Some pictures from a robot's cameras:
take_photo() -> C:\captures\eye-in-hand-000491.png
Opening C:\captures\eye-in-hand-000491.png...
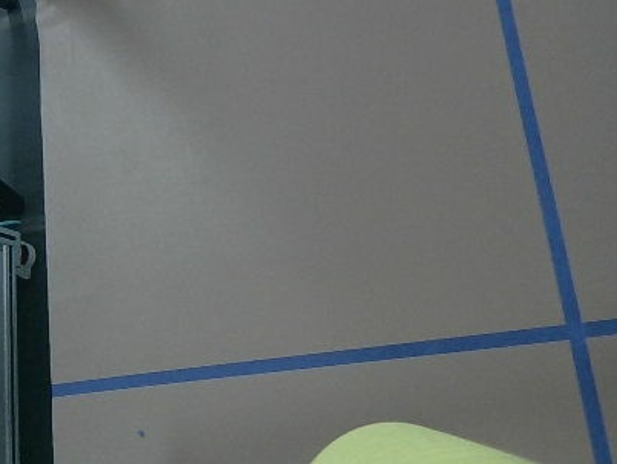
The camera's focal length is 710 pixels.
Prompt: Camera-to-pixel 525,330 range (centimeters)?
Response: 48.7

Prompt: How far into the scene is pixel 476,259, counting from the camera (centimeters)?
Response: 50.4

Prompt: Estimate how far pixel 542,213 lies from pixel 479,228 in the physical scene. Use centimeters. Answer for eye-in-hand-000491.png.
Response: 4.2

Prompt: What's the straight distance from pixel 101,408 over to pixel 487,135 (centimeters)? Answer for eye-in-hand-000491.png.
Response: 35.8

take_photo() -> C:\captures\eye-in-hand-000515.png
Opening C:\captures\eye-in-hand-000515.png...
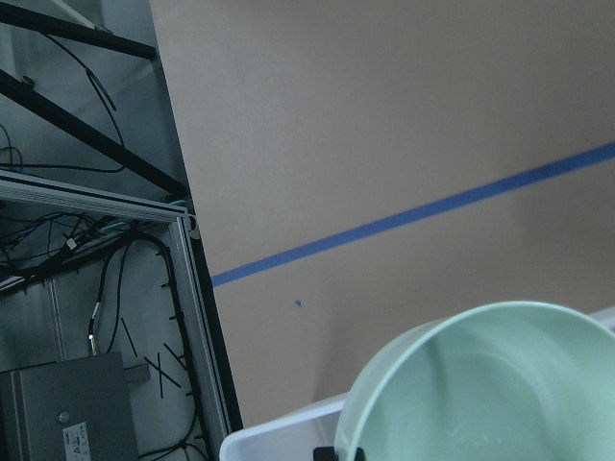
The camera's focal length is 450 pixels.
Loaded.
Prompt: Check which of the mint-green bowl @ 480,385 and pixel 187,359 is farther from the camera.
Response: pixel 187,359

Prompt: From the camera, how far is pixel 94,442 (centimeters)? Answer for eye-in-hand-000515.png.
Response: 109.0

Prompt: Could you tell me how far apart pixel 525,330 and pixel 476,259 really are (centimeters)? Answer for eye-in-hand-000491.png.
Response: 5.6

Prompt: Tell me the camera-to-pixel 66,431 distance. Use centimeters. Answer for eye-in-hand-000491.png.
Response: 55.7

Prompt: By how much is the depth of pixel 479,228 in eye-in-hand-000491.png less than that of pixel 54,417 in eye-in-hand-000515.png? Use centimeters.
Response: 51.0

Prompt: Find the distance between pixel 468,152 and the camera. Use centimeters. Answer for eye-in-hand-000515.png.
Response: 31.8

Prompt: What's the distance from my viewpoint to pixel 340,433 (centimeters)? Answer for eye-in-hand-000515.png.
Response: 17.5

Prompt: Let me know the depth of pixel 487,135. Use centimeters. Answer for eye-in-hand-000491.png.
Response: 51.9

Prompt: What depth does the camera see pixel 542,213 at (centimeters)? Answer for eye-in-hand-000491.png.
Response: 49.9

